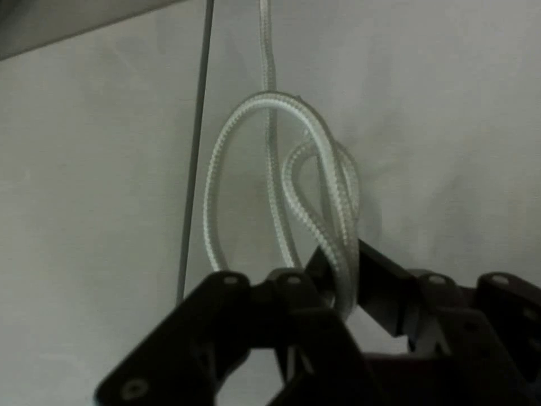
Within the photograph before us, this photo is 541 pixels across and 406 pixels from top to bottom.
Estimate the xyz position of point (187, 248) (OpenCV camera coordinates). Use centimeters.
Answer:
(-5.8, 3.2, 28.8)

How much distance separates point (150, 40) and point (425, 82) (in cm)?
27.8

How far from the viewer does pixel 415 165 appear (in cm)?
25.2

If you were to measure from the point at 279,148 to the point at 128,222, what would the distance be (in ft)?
0.429

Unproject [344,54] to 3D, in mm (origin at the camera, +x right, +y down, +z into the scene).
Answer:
(56, -111, 312)

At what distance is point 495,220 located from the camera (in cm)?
22.4

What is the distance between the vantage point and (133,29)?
0.436m

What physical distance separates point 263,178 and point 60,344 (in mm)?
188

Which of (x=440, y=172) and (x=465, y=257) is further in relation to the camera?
(x=440, y=172)

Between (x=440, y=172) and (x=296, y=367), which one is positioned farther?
(x=440, y=172)

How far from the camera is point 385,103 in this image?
27.8 centimetres

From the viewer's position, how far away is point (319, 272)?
13.0 cm

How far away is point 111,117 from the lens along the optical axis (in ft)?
1.255

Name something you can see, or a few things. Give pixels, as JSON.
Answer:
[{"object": "white cord", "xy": [338, 191]}]

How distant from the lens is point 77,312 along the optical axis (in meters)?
0.301

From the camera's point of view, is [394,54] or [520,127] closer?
[520,127]

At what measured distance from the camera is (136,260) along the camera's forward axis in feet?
0.988

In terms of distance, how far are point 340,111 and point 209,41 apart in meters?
0.166
